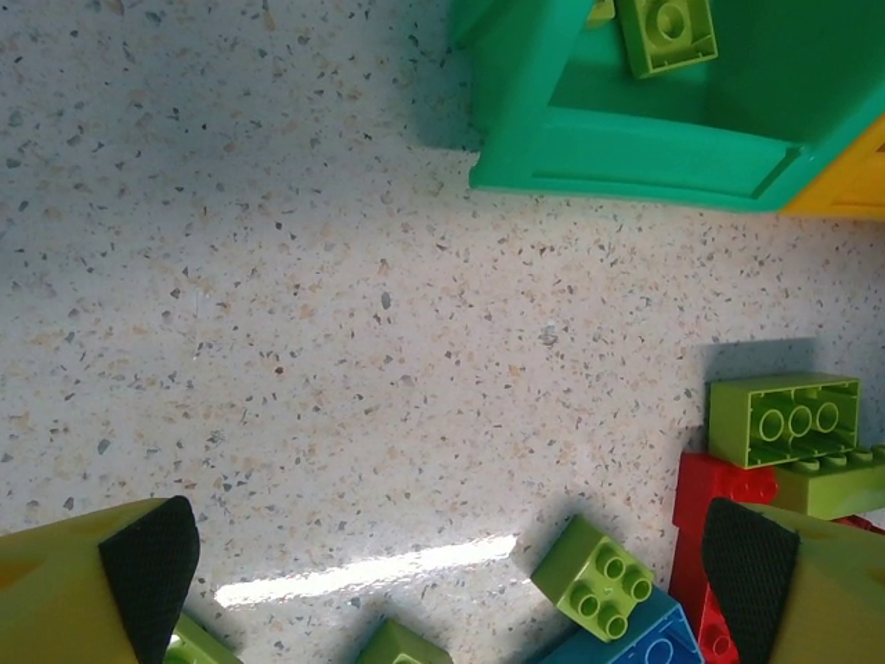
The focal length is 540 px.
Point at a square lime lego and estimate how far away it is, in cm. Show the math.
Position in the image: (595, 581)
Edges: (551, 549), (633, 608)
Size in pixels = sqrt((633 - 551)^2 + (608 - 549)^2) = 101 px
Physical size ≈ 3.6 cm
Distance from the camera = focal length * physical size / size in pixels = 540 * 3.6 / 101 = 19.2 cm
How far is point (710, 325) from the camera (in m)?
0.228
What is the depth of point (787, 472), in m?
0.219
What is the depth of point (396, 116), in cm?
17.7
